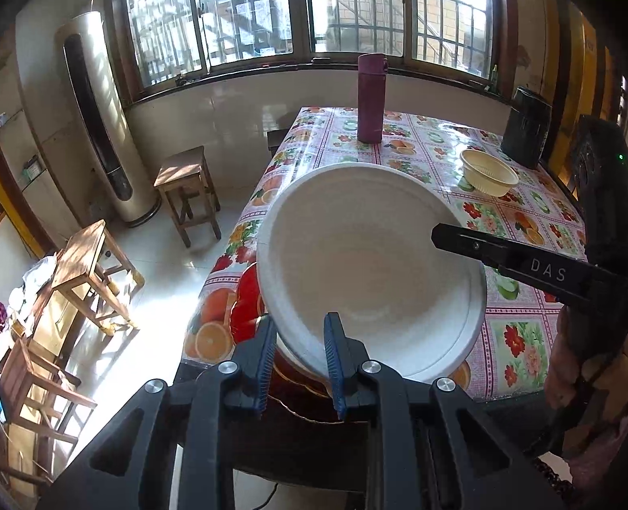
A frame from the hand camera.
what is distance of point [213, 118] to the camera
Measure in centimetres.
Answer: I'd estimate 137.6 cm.
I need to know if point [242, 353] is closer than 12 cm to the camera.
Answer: yes
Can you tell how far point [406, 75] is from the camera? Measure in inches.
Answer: It's about 41.5 in away.
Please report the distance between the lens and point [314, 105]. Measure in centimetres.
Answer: Estimated at 128.7 cm.
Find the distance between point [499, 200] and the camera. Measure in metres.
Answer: Its depth is about 0.397 m.
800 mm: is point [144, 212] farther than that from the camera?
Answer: yes
